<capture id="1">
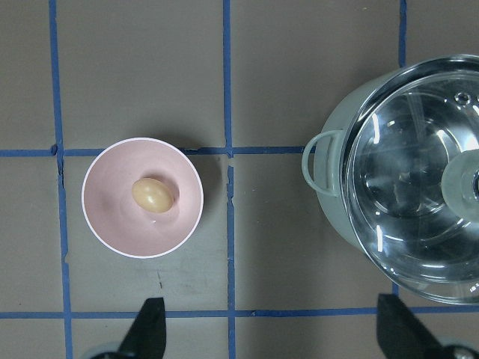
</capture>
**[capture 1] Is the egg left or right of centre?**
Left.

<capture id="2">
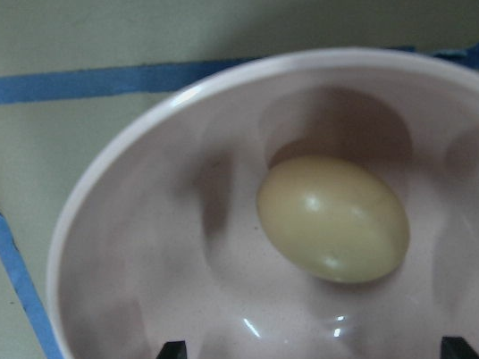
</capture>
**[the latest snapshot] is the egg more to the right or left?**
Right.

